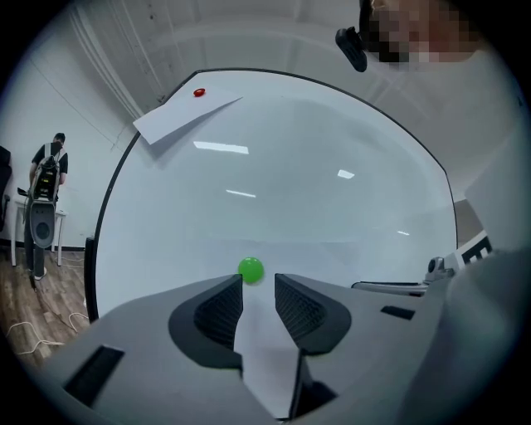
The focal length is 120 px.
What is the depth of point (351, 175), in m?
0.174
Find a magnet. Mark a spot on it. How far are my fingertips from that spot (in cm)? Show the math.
Where the fingertips would meet: pixel (273, 270), depth ≈ 11.0 cm
Magnet: pixel (250, 270), depth ≈ 13.7 cm
Forward = object depth - fingertip depth = 13.7 - 11.0 = 2.7 cm
Right of the fingertips ≈ -2.5 cm
Down from the fingertips ≈ 1.3 cm
Straight-line distance = sqrt(forward^2 + right^2 + down^2) = sqrt(2.7^2 + (-2.5)^2 + 1.3^2) = 3.9 cm
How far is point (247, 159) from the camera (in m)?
0.173
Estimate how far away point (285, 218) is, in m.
0.158
